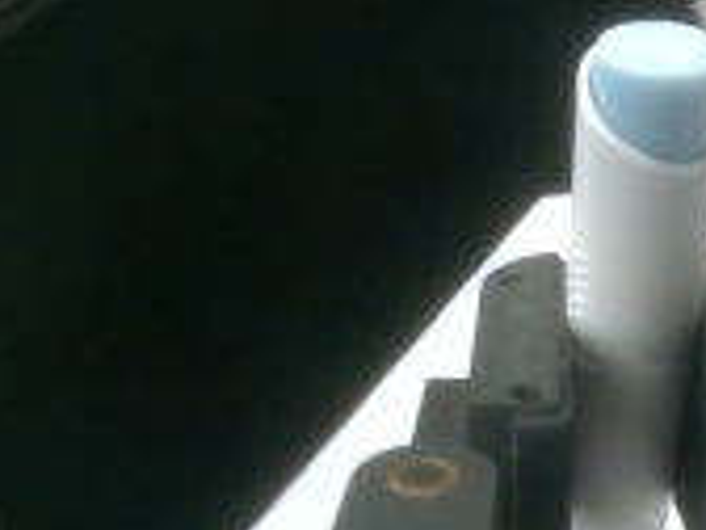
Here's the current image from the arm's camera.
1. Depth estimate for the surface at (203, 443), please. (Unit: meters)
1.288 meters.
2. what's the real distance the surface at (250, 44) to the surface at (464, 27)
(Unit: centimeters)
34.3 centimeters.
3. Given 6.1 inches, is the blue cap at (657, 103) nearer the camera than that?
Yep.
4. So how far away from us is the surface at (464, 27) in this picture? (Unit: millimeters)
1450 millimeters.
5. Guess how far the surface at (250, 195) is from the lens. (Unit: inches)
52.0 inches.
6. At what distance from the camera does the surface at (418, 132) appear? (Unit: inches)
55.9 inches.
